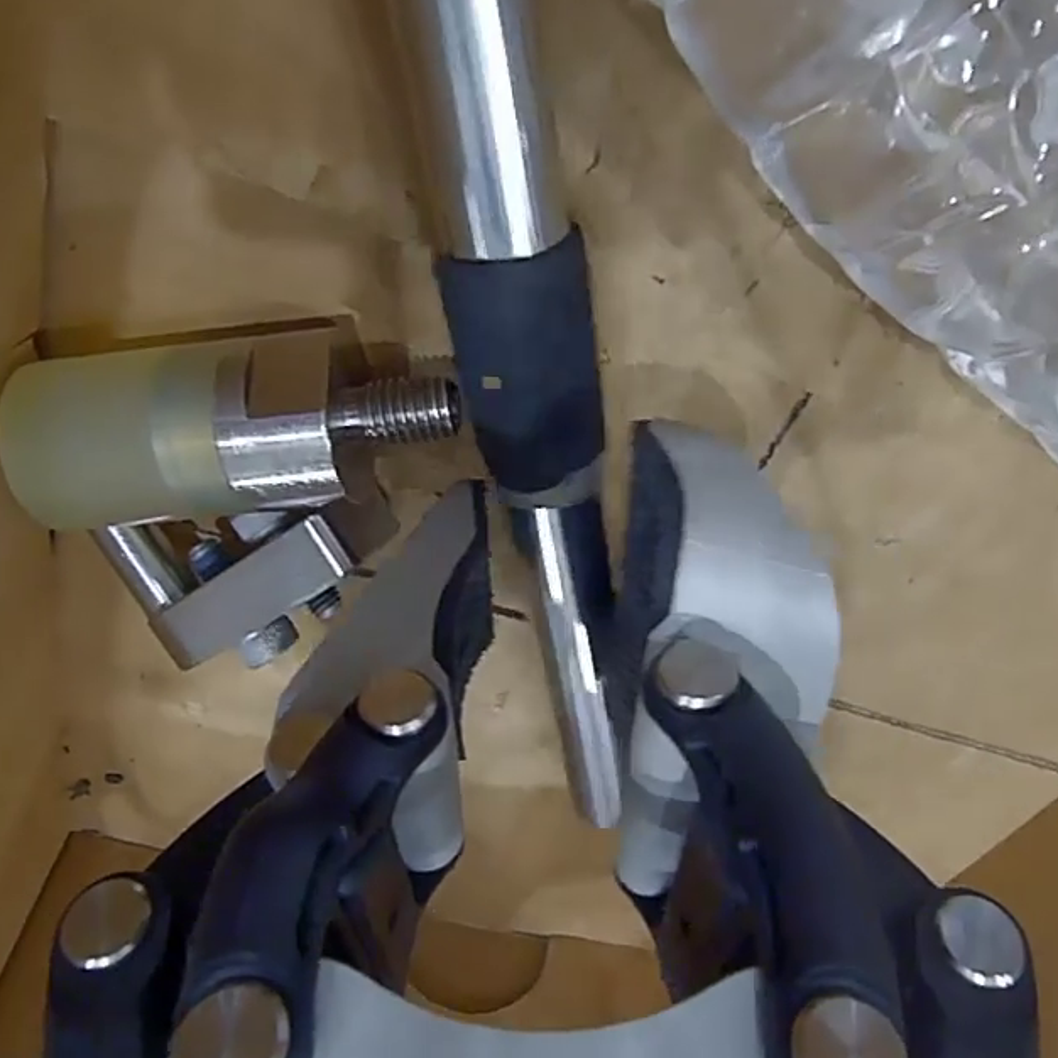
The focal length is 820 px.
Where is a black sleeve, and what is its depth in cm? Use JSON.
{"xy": [526, 350], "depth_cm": 10.8}
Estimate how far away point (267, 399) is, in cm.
11.4
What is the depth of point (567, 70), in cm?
10.1
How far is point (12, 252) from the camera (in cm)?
10.5
